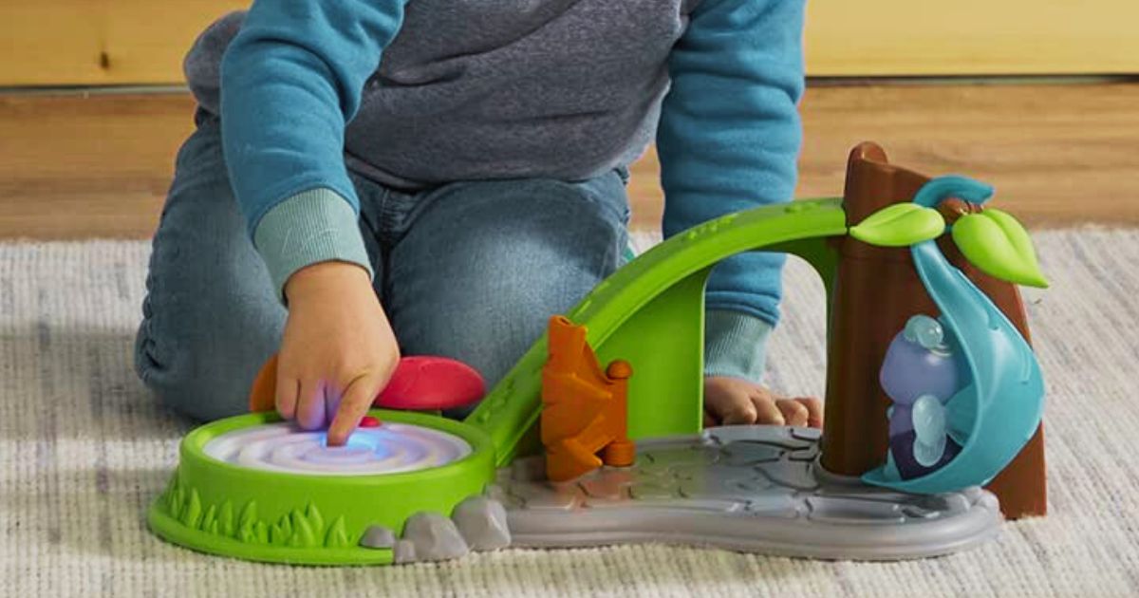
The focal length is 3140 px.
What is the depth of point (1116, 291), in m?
2.19
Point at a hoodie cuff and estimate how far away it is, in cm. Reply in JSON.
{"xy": [308, 234], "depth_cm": 168.0}
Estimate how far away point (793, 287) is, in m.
2.23
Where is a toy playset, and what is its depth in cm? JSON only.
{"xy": [648, 410], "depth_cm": 175.9}
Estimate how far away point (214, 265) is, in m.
1.94
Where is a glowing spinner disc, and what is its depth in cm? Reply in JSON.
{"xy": [337, 459], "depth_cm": 164.7}
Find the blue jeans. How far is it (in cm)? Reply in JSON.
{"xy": [416, 256], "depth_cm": 197.4}
